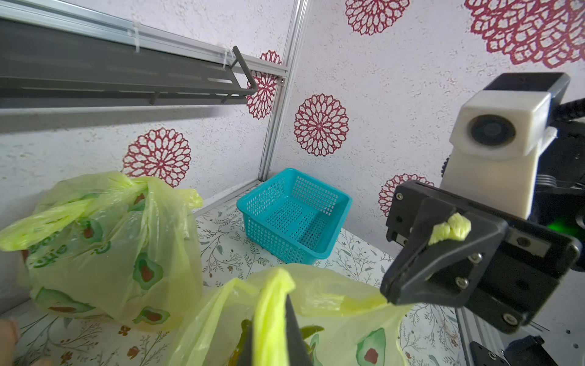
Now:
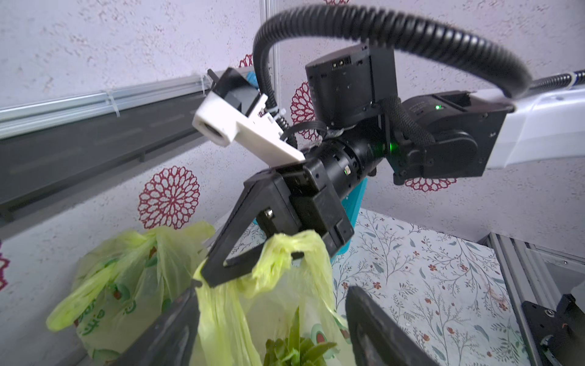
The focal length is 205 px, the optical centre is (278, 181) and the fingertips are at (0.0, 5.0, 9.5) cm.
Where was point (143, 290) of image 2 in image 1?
[121, 233]
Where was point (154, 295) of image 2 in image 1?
[133, 242]
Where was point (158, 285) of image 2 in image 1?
[140, 232]
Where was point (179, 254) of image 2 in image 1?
[169, 208]
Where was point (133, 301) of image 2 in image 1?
[107, 242]
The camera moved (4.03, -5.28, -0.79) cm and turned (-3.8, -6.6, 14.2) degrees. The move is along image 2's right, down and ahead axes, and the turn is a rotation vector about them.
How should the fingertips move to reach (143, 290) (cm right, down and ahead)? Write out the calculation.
In image 1: (121, 233)
Lens distortion: small, but non-square pixels can throw off triangulation
Depth ≈ 25.5 cm
Right of the camera ≈ -16.8 cm
Down from the camera ≈ 12.7 cm
Offset = (right, down, depth) - fingertips = (-16.8, 12.7, 25.5) - (0.0, 5.0, 9.5) = (-16.8, 7.7, 16.0) cm
Between the fingers? no
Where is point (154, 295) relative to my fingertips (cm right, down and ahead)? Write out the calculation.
In image 1: (133, 242)
Lens distortion: small, but non-square pixels can throw off triangulation
Depth ≈ 25.8 cm
Right of the camera ≈ -15.5 cm
Down from the camera ≈ 13.4 cm
Offset = (right, down, depth) - fingertips = (-15.5, 13.4, 25.8) - (0.0, 5.0, 9.5) = (-15.5, 8.4, 16.3) cm
Between the fingers? no
